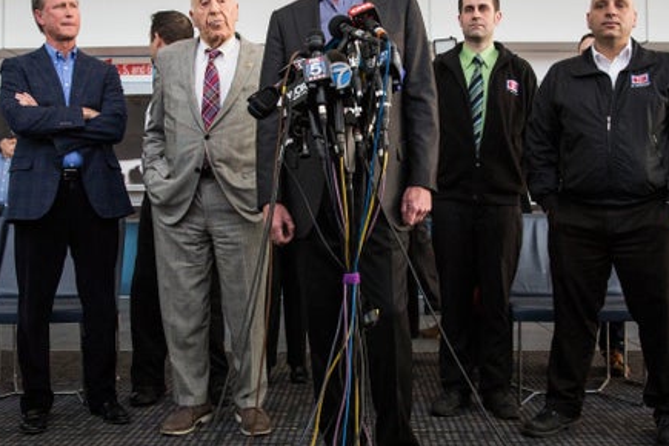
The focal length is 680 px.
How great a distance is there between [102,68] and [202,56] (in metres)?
0.54

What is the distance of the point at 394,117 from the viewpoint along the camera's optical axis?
2215 millimetres

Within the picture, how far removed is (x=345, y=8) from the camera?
7.36 feet

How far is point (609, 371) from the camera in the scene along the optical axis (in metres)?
3.69

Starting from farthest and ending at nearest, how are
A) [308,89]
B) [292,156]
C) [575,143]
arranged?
1. [575,143]
2. [292,156]
3. [308,89]

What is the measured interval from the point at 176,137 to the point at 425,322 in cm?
309

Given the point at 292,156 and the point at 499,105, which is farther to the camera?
the point at 499,105

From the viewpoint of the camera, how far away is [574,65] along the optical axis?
291cm

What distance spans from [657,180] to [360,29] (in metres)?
1.62

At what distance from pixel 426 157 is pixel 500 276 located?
1.11 meters

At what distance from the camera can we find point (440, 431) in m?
2.90

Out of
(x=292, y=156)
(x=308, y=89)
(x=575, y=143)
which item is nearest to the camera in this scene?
(x=308, y=89)

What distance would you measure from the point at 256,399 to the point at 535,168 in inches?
61.7

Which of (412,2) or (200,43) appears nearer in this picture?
(412,2)

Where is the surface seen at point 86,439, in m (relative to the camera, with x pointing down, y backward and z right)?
(0.90, -2.89, -1.04)

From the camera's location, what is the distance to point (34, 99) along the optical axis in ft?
9.94

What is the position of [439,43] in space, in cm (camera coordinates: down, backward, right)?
(-144, -538, 84)

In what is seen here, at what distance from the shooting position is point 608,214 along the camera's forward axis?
109 inches

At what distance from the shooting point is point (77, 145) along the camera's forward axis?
304 centimetres

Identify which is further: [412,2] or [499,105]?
[499,105]

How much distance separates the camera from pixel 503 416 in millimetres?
3046

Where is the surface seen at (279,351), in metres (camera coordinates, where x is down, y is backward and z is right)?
(0.92, -4.91, -0.40)

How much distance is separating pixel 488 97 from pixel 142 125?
164 inches
